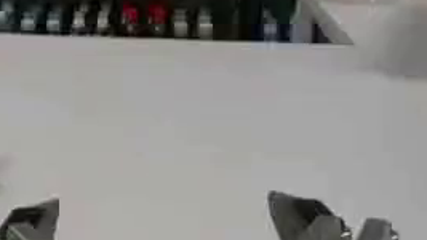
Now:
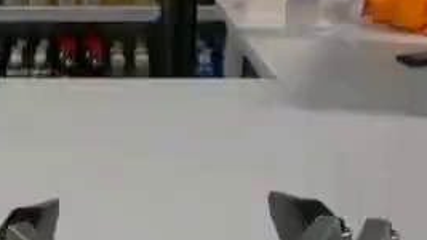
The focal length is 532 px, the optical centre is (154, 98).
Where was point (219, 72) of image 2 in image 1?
[288, 40]
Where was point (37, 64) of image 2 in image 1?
[100, 29]
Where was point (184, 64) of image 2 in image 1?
[250, 33]
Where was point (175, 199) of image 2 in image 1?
[252, 163]
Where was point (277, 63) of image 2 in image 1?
[355, 29]
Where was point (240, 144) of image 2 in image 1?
[320, 111]
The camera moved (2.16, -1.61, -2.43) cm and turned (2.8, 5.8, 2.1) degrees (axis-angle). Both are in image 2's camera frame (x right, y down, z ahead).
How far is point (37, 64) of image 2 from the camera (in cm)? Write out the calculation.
In image 1: (100, 29)
Lens distortion: small
With the camera's turn undone = (100, 29) rotated by (-2.8, -5.8, -2.1) degrees = (43, 57)
Shift in y = 57 - 64 = -7 px, too small to triangulate
Depth by eye ≈ 147.7 cm
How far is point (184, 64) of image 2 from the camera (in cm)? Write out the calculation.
In image 1: (250, 33)
Lens distortion: small
With the camera's turn undone = (250, 33) rotated by (-2.8, -5.8, -2.1) degrees = (193, 57)
Shift in x = 193 - 184 = 9 px, too small to triangulate
Depth by eye ≈ 143.2 cm
